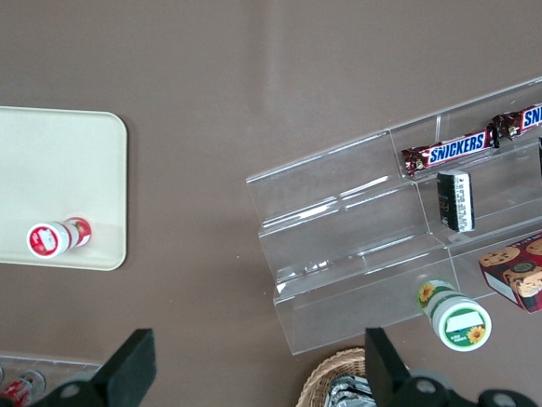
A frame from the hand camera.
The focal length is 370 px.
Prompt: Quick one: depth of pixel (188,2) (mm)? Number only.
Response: 553

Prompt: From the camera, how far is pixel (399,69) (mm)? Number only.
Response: 539

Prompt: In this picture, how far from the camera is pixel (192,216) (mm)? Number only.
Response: 600

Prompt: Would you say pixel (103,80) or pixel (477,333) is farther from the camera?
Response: pixel (103,80)

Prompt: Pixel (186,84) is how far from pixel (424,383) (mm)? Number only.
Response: 552

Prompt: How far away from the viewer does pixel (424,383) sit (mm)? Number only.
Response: 100

